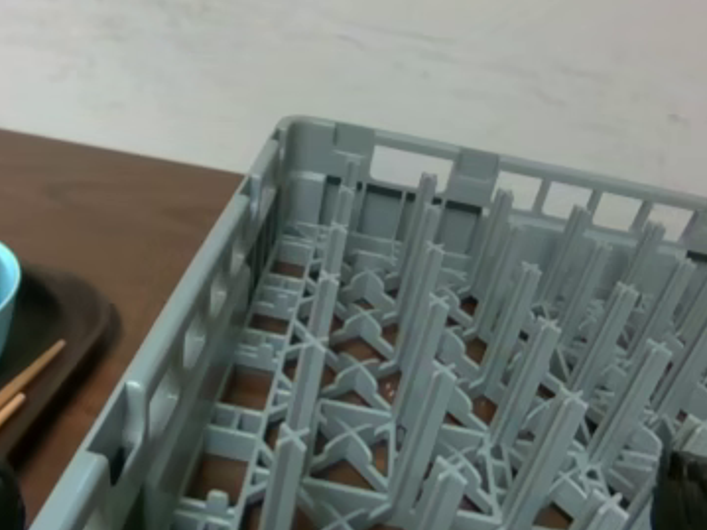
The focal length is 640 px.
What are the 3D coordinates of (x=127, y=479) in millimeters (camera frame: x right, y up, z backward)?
(-70, -67, -194)

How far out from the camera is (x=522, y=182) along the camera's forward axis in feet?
1.765

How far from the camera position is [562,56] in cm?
55.2

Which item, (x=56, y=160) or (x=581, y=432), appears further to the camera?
(x=56, y=160)

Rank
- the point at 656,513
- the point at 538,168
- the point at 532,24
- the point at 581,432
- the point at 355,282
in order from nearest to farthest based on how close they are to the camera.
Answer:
the point at 656,513, the point at 581,432, the point at 355,282, the point at 538,168, the point at 532,24

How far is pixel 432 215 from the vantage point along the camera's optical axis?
451 millimetres

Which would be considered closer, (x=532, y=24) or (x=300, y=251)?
(x=300, y=251)

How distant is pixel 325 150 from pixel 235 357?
0.579 feet

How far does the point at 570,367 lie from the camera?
0.427 meters

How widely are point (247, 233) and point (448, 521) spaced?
0.611 ft

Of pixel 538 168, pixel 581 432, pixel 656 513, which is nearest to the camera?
pixel 656 513

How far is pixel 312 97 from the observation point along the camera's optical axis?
57.4 centimetres

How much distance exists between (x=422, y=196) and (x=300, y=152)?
0.304 ft

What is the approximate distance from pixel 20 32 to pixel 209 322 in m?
0.428

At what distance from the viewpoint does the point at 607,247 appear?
43.0 centimetres

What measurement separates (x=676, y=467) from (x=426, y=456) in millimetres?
197

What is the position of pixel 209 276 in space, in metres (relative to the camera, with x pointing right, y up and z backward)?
(-0.061, -0.005, -0.267)

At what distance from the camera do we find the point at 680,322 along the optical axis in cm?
45.8

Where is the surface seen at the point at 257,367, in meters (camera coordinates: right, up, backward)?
(-0.056, -0.059, -0.365)

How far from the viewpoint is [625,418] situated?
0.328 metres

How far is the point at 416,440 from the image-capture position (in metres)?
0.276

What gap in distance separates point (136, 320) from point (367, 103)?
0.297 metres

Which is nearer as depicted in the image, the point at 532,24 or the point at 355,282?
the point at 355,282
